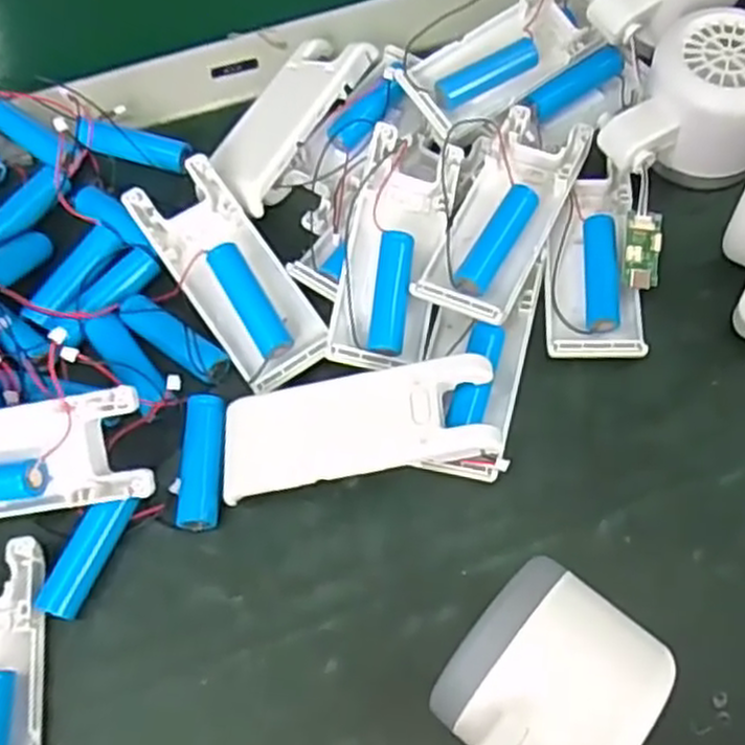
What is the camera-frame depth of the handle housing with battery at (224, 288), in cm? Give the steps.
Edges: (134, 187), (276, 389)
Real span parallel to the image plane ≈ 10.1 cm
Apparent span = √((276 - 134)² + (389 - 187)²) = 247 px
Focal length ≈ 780 px
Distance from the camera = focal length · real span / apparent span = 780 · 10.1 / 247 = 31.9 cm
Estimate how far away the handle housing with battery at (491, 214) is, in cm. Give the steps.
Edges: (583, 123), (477, 320)
Real span parallel to the image plane ≈ 9.5 cm
Apparent span = √((583 - 477)² + (320 - 123)²) = 224 px
Distance from the camera = focal length · real span / apparent span = 780 · 9.5 / 224 = 33.1 cm
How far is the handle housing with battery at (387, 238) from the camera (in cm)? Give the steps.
Edges: (416, 136), (370, 369)
Real span parallel to the image plane ≈ 9.8 cm
Apparent span = √((416 - 370)² + (369 - 136)²) = 237 px
Distance from the camera = focal length · real span / apparent span = 780 · 9.8 / 237 = 32.3 cm
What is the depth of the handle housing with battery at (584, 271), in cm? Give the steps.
Edges: (586, 179), (598, 359)
Real span parallel to the image plane ≈ 7.6 cm
Apparent span = √((598 - 586)² + (359 - 179)²) = 180 px
Distance from the camera = focal length · real span / apparent span = 780 · 7.6 / 180 = 32.9 cm
